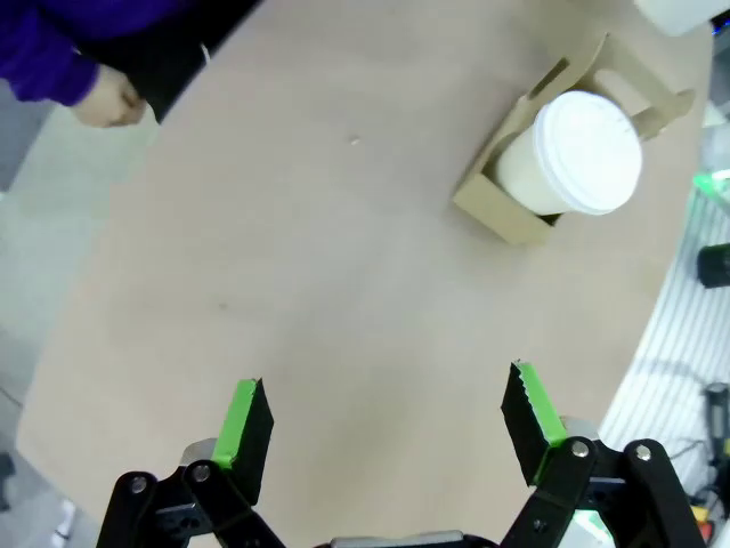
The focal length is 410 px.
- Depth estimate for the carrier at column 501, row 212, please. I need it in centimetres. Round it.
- 37 centimeters.
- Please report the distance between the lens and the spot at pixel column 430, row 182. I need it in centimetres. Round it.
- 42 centimeters.
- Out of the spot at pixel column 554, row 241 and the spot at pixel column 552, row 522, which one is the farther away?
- The spot at pixel column 554, row 241.
